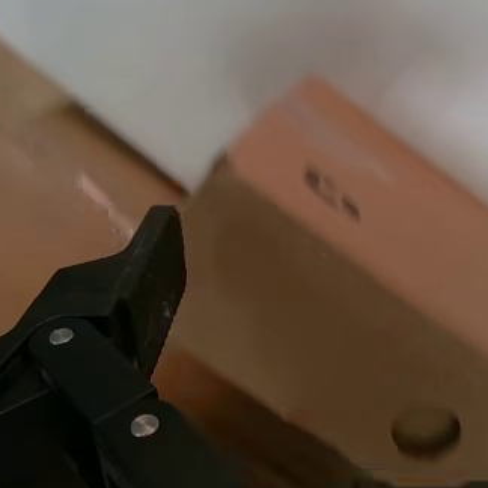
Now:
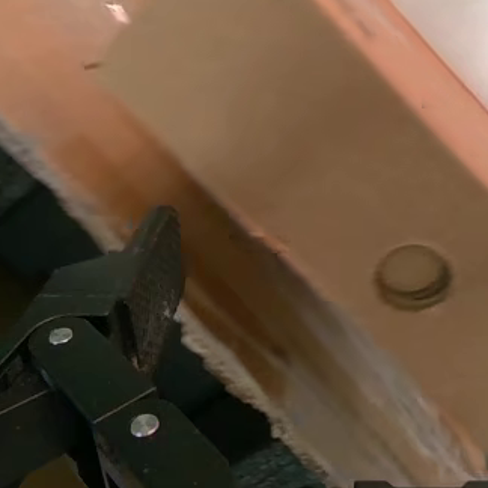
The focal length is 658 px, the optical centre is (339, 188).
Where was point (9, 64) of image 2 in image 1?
out of view
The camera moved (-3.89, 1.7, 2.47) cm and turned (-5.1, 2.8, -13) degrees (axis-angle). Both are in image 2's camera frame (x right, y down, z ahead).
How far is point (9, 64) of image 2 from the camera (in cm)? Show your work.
Match in image 1: out of view, so can't triangulate
Depth by eye ≈ 21.3 cm
